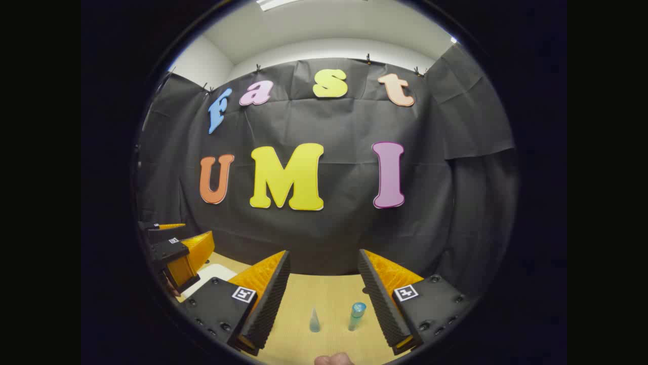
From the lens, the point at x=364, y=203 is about 26 inches away.
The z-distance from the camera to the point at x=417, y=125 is 29 inches.
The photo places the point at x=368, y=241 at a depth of 27 inches.
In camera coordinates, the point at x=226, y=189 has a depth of 31 inches.
